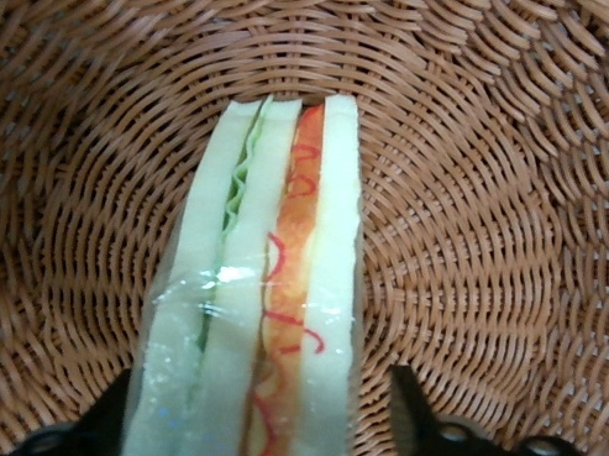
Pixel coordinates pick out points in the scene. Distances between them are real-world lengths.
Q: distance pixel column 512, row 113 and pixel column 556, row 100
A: approx. 1.8 cm
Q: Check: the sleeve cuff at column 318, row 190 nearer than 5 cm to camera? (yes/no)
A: I can't see the sleeve cuff here.
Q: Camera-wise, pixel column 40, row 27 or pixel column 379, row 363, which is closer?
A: pixel column 40, row 27
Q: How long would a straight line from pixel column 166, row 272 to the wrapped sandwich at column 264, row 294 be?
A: approx. 2.9 cm
